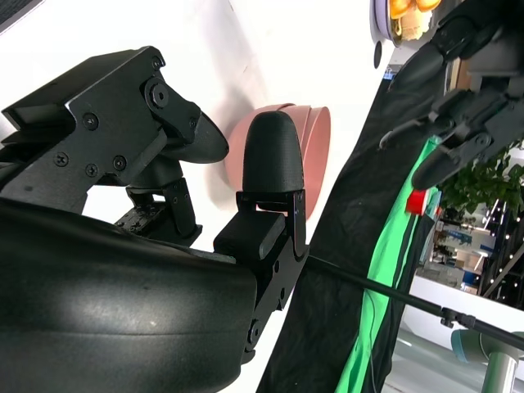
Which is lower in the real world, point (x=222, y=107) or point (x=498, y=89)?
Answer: Point (x=222, y=107) is lower.
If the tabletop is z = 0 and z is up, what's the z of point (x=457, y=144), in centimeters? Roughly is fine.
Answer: It's 21 centimetres up.
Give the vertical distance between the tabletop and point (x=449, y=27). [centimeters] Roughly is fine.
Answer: It's 19 centimetres up.
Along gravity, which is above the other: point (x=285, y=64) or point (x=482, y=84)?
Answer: Point (x=482, y=84) is higher.
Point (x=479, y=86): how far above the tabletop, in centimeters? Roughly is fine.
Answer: Its height is 22 centimetres.
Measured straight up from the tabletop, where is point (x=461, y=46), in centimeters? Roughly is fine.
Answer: Its height is 20 centimetres.
